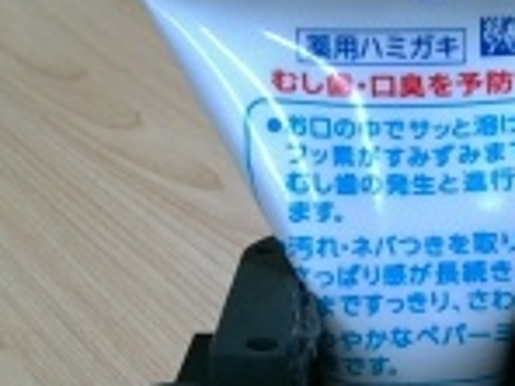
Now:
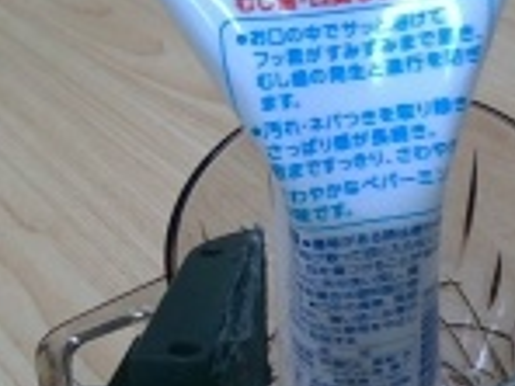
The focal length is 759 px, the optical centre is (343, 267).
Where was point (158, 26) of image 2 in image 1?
[135, 92]
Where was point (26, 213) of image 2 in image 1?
out of view
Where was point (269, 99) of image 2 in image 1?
moved
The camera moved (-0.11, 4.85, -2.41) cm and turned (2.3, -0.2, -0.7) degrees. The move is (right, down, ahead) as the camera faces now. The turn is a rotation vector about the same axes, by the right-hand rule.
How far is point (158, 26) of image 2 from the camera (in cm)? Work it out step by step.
Same point in image 1: (135, 92)
Lens distortion: small
With the camera's turn undone = (135, 92) rotated by (-2.3, 0.2, 0.7) degrees = (142, 121)
Parallax in y = 121 − 26 = 95 px
Pixels from centre = 121 − 267 = -146 px
Depth = (focal length × move down − pixels from centre × move ahead) / parallax = (759 × 4.85 − (-146) × (-2.41)) / 95 = (3681.15 − 351.86) / 95 = 3329.29 / 95 = 35.0 cm
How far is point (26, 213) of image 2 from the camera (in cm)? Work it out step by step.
Same point in image 1: out of view, so can't triangulate
Depth by eye ≈ 27.9 cm
